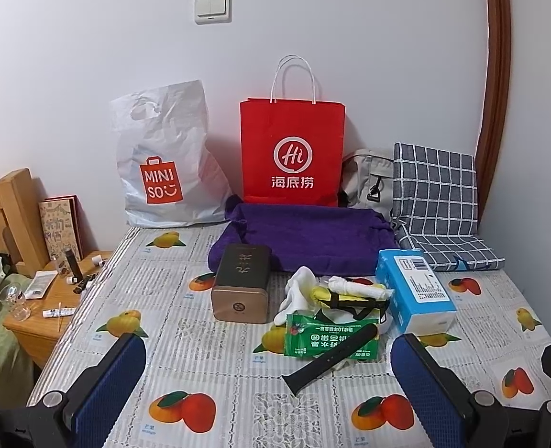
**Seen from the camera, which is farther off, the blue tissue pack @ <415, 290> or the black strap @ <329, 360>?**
blue tissue pack

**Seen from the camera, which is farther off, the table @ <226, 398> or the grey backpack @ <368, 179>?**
grey backpack

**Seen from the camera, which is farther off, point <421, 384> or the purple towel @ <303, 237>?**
purple towel @ <303, 237>

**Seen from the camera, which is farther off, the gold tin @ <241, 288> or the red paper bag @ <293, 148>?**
red paper bag

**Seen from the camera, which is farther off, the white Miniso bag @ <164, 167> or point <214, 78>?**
point <214, 78>

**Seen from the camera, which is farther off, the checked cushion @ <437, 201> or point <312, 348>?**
checked cushion @ <437, 201>

